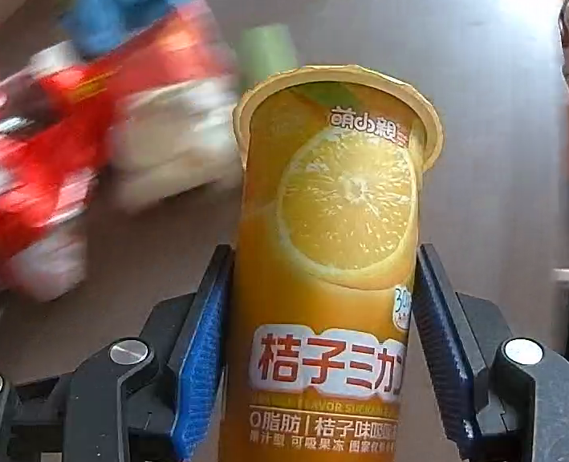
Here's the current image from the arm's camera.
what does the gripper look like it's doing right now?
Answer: It seems to be gripping a drink or jelly cup to pick it up or move it.
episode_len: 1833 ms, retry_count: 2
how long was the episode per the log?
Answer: 1833 ms
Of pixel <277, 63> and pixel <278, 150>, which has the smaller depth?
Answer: pixel <278, 150>
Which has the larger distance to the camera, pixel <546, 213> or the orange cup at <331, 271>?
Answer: pixel <546, 213>
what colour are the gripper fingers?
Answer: They're mostly black, with some blue on the left one.
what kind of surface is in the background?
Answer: It's a plain, dark greyish surface, like a tabletop.
